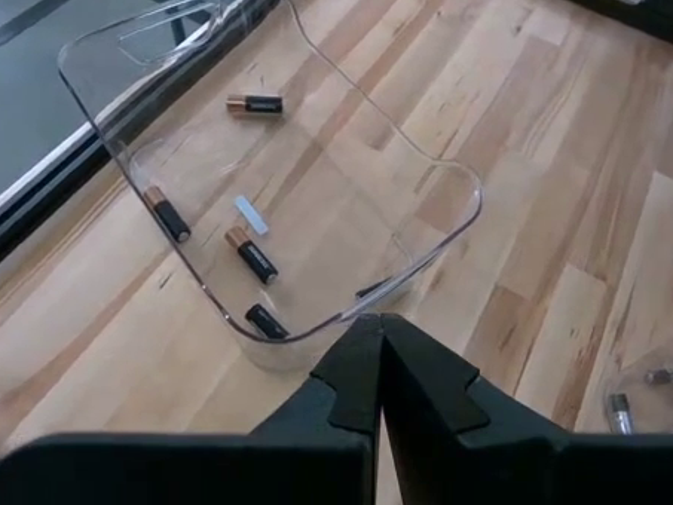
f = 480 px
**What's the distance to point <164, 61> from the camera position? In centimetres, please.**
43.9 centimetres

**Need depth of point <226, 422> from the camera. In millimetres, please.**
312 millimetres

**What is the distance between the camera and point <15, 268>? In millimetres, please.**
347 millimetres

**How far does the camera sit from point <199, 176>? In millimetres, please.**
401 millimetres

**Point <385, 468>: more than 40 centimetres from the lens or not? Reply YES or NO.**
NO

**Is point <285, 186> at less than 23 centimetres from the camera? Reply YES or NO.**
NO

